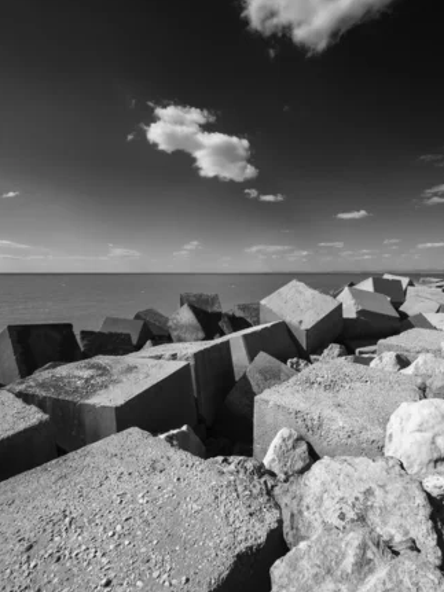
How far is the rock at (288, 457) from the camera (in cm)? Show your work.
Endpoints: (300, 435), (270, 473)
Physical size ≈ 26.7 cm
Size in pixels = √((300 - 270)² + (473 - 435)²) = 48 px
Focal length ≈ 340 px
Depth = focal length × physical size / size in pixels = 340 × 26.7 / 48 = 189.1 cm
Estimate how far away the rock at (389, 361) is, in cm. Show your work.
Endpoints: (373, 358), (410, 363)
Physical size ≈ 34.0 cm
Size in pixels = √((410 - 373)² + (363 - 358)²) = 37 px
Depth = focal length × physical size / size in pixels = 340 × 34.0 / 37 = 312.4 cm
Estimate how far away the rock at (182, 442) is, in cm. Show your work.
Endpoints: (158, 436), (205, 455)
Physical size ≈ 32.0 cm
Size in pixels = √((205 - 158)² + (455 - 436)²) = 51 px
Depth = focal length × physical size / size in pixels = 340 × 32.0 / 51 = 213.3 cm
